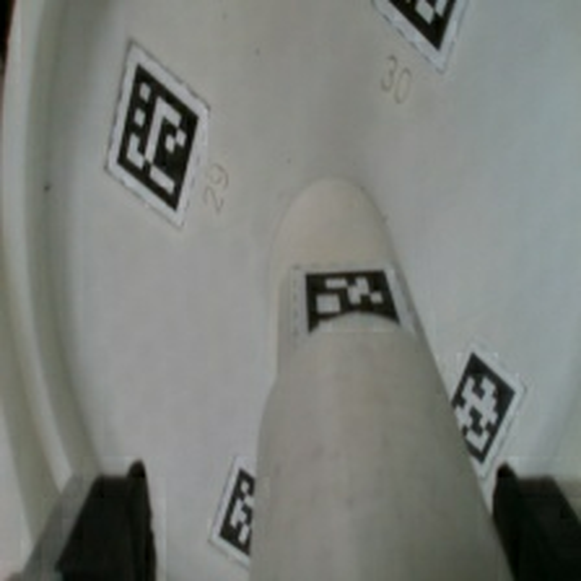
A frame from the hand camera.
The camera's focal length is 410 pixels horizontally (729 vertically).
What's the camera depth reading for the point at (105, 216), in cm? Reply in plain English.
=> Around 13.4cm.
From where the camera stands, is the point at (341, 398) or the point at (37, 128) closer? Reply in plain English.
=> The closer one is the point at (341, 398).
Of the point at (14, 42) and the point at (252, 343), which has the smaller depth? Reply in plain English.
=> Closer: the point at (14, 42)
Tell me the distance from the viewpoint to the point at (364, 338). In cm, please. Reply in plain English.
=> About 7.5cm.
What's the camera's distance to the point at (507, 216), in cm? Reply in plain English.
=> About 13.6cm from the camera.
